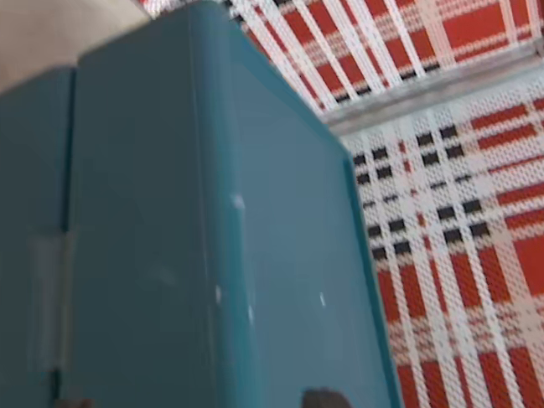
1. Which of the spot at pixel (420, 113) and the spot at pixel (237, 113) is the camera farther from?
The spot at pixel (420, 113)
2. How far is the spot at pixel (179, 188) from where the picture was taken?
20 centimeters
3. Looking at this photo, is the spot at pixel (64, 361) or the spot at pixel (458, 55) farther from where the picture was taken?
The spot at pixel (458, 55)
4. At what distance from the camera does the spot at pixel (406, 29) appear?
77 centimeters
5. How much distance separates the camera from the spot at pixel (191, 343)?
18 centimeters
